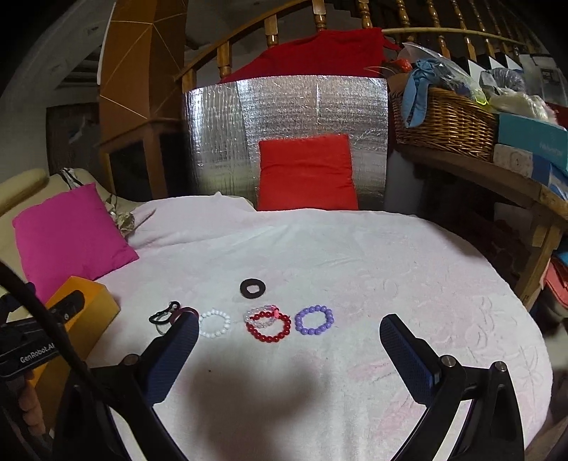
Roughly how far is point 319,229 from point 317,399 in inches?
18.20

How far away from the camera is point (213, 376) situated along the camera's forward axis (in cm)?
23.5

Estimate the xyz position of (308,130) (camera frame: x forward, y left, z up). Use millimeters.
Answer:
(903, -97, 552)

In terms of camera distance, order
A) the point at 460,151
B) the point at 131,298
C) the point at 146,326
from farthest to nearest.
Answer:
1. the point at 460,151
2. the point at 131,298
3. the point at 146,326

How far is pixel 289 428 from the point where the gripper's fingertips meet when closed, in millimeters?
160

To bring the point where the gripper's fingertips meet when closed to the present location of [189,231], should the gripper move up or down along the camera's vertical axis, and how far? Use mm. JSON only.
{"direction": "up", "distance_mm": 94}

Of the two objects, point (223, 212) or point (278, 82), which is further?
point (278, 82)

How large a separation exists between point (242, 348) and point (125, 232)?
2.011 feet

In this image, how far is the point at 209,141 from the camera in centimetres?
95.5

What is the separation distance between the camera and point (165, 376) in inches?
2.60

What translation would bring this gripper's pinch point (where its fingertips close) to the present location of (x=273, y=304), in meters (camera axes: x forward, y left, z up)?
(0.222, 0.023, -0.054)

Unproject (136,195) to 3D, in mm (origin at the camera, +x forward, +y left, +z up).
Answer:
(895, 770, 278)

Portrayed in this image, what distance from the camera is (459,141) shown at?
0.461 m

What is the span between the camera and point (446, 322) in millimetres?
275

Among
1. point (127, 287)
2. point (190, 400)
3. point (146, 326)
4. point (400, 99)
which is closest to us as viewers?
point (190, 400)

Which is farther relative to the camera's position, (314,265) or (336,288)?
(314,265)

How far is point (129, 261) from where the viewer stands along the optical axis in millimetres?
523

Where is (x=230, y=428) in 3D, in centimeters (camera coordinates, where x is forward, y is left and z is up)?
(17.2, 6.1, -19.5)

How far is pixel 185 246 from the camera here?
574mm

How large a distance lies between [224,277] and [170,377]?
36.4cm

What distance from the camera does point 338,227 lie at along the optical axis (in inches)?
24.12

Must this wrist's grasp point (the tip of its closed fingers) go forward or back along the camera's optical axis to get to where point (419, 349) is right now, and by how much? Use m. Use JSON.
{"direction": "back", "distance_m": 0.058}

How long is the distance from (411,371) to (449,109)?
75.6 cm

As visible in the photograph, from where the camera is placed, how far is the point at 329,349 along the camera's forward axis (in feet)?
0.869

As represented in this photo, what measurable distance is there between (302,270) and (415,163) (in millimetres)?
943

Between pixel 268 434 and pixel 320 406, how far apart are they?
66 mm

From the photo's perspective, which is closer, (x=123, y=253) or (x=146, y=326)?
(x=146, y=326)
